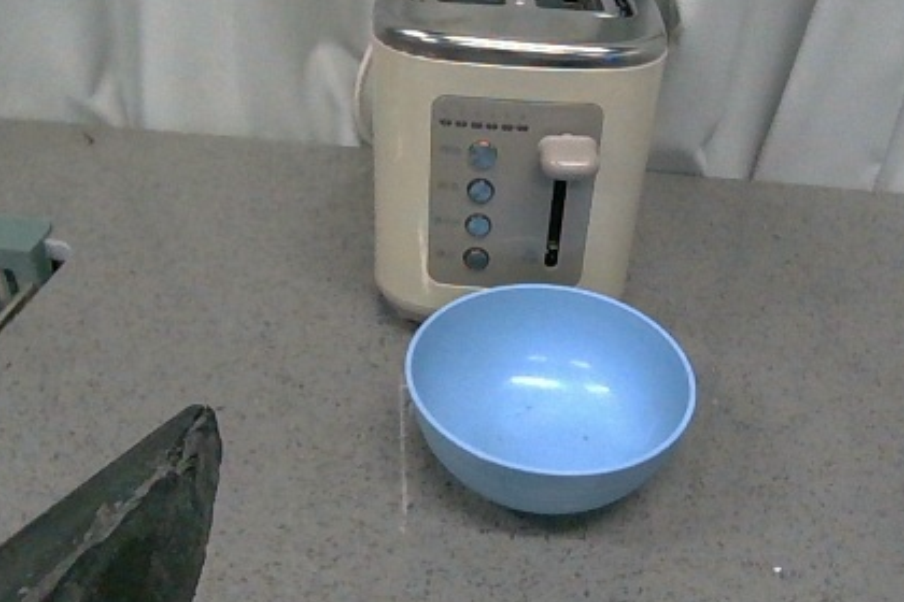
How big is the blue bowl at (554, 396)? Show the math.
Physical size ≈ 13.1 cm
Edges: (412, 398), (694, 398)
Size in the image = 694 − 412 = 282 px
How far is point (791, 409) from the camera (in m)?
0.478
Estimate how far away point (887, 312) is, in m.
0.567
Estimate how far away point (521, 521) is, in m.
0.397
